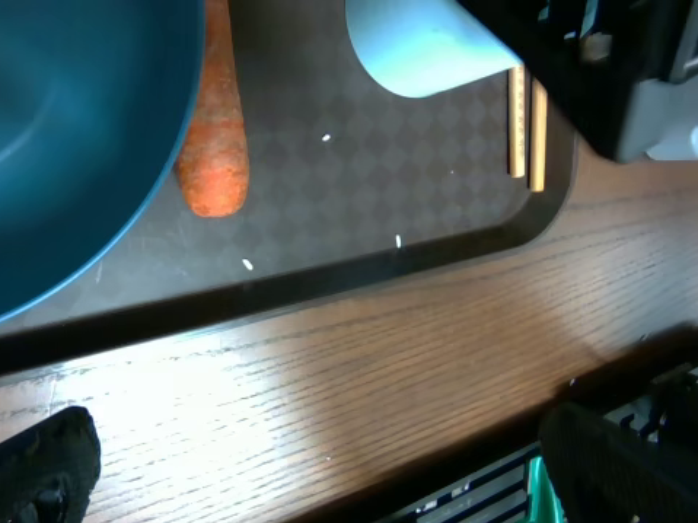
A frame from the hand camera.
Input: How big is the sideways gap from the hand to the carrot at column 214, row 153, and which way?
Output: 1.5 inches left
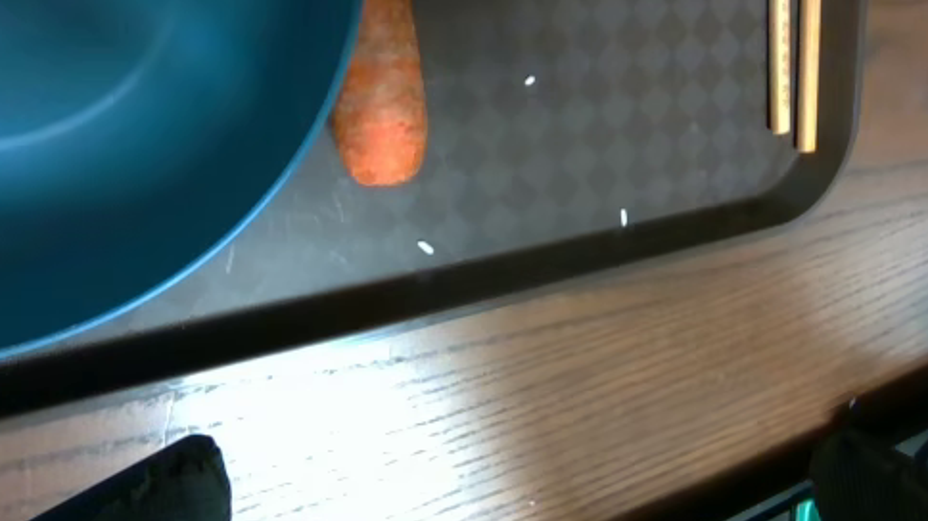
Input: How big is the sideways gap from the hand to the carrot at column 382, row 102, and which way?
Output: 1.5 inches left
